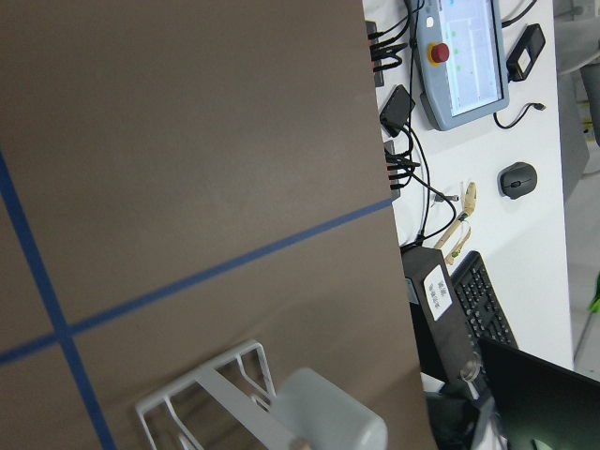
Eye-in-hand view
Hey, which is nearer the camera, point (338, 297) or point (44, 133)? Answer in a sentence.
It looks like point (44, 133) is nearer.
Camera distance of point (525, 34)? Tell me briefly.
Roughly 87.7 centimetres from the viewpoint.
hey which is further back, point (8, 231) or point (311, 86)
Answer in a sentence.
My answer is point (311, 86).
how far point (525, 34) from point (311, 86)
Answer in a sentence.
The distance is about 64.1 centimetres.
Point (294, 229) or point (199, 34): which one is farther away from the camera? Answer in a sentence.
Point (294, 229) lies farther out.
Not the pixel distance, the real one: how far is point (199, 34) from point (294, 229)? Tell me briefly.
Estimated: 21.7 centimetres.
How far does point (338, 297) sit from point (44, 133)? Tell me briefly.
Roughly 35.1 centimetres in a straight line.
